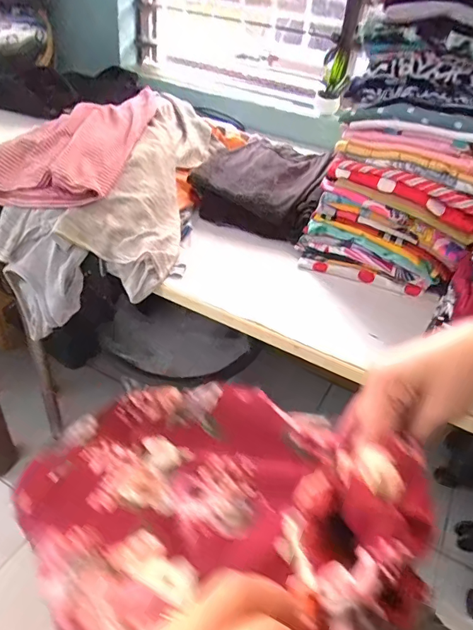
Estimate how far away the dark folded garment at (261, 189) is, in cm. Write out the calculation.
Edge pixels: (191, 172), (319, 200)
Physical size: about 22.2 cm
Apparent size = sqrt((319 - 191)^2 + (200 - 172)^2) = 131 px
Focal length: about 450 px
Depth = focal length * physical size / apparent size = 450 * 22.2 / 131 = 76.3 cm
